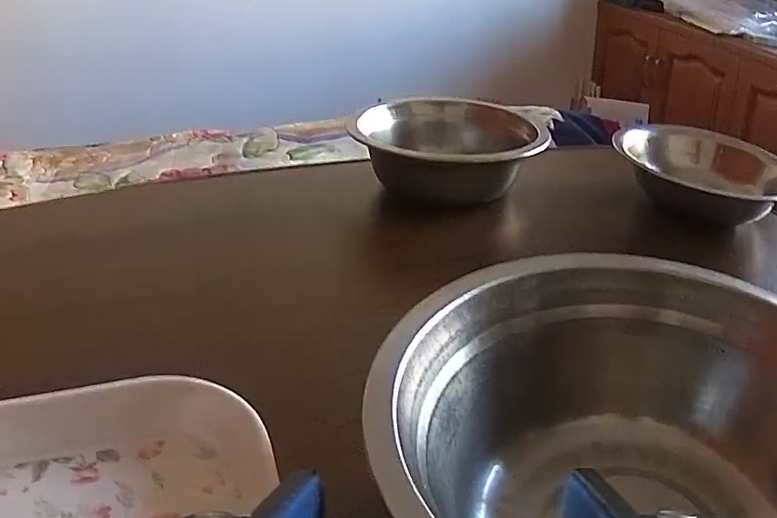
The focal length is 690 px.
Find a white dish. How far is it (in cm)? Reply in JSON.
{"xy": [134, 454], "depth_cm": 20.6}
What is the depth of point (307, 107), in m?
2.02
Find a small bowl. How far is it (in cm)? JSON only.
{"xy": [434, 165], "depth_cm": 38.9}
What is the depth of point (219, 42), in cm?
182.2
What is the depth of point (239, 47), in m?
1.85
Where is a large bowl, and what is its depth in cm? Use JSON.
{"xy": [647, 372], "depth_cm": 21.3}
